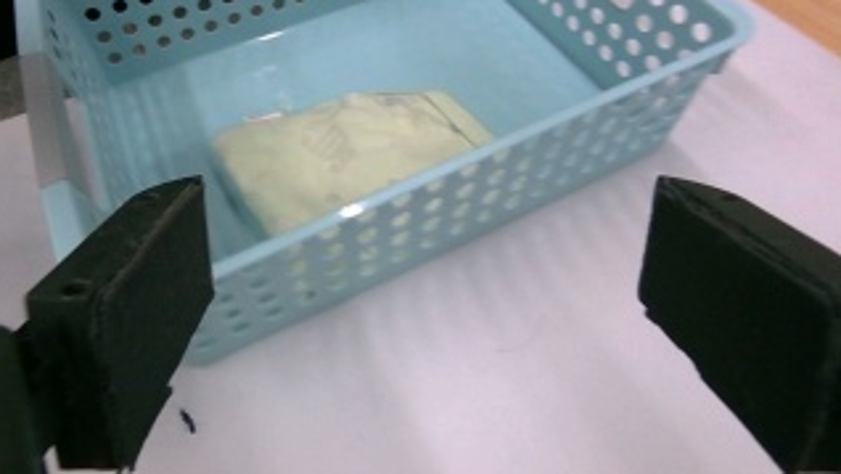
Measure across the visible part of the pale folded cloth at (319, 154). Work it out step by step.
True span ≈ 12.3 cm
Opposite edges: (238, 188), (453, 98)
Apparent span = √((453 − 238)² + (188 − 98)²) = 233 px
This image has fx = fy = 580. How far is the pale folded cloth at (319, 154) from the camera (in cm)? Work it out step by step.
Distance = focal length × true span ÷ apparent span = 580 × 12.3 ÷ 233 = 30.6 cm
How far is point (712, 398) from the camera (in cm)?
23.3
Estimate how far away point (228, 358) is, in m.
0.255
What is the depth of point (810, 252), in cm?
7.0
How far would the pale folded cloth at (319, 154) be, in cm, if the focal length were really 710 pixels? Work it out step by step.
Distance = focal length × true span ÷ apparent span = 710 × 12.3 ÷ 233 = 37.5 cm
